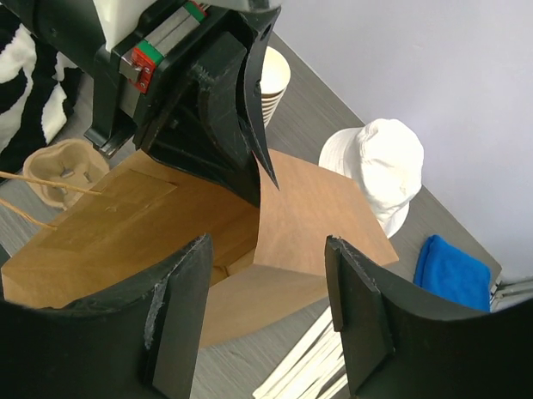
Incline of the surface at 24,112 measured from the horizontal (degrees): 83
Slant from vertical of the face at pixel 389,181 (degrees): 58
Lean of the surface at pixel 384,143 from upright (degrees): 75
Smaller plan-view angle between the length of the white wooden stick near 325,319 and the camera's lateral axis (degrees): 44
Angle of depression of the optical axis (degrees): 61
